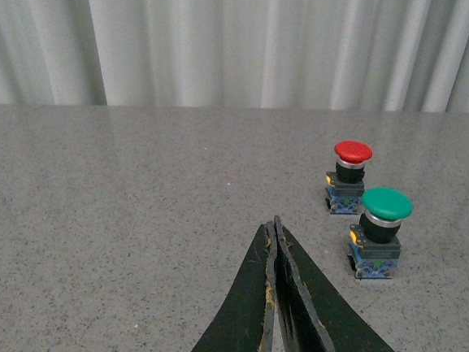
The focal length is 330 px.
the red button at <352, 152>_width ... 0.036m.
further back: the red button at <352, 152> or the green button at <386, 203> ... The red button.
